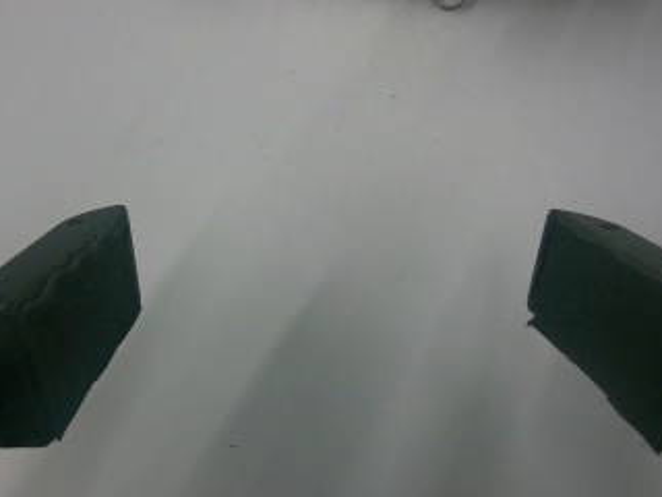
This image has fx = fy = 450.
the spot at pixel 1,286 distance to camera (cm): 6.2
the spot at pixel 485,21 distance to camera (cm): 18.9
the spot at pixel 414,139 distance to camera (cm): 16.1
the spot at pixel 276,448 distance to camera (cm): 11.4
the spot at pixel 121,77 distance to camera (cm): 19.9
